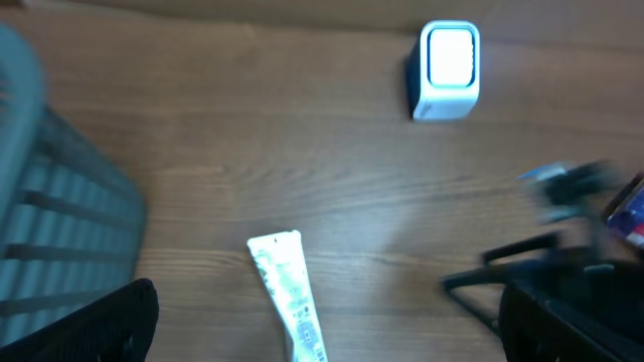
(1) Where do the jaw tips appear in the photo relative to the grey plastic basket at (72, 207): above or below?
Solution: below
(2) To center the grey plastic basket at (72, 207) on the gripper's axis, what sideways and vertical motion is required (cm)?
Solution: left 20.9 cm / down 6.5 cm
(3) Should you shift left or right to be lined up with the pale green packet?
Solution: left
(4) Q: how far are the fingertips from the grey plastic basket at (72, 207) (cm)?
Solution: approx. 27.1 cm
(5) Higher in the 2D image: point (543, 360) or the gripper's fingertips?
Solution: the gripper's fingertips
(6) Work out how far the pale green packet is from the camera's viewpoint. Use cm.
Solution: approx. 42.8 cm
